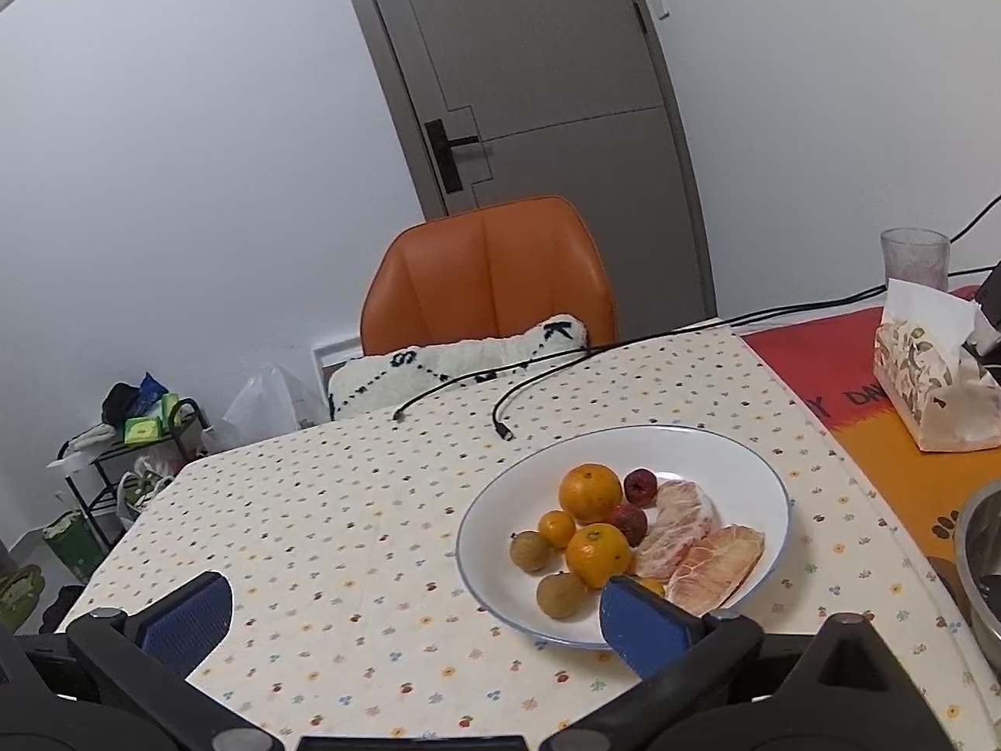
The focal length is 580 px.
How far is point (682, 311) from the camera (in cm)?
179.1
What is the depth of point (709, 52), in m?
1.110
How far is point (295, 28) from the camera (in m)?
1.462
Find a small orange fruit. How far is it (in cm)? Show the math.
Position in the image: (600, 552)
Opposite edges: (571, 571), (623, 536)
Size in pixels = sqrt((623 - 571)**2 + (571 - 536)**2) = 63 px
Actual size ~ 3.6 cm
Depth = focal length * actual size / size in pixels = 580 * 3.6 / 63 = 33.1 cm
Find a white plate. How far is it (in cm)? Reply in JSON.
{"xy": [745, 489], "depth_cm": 32.7}
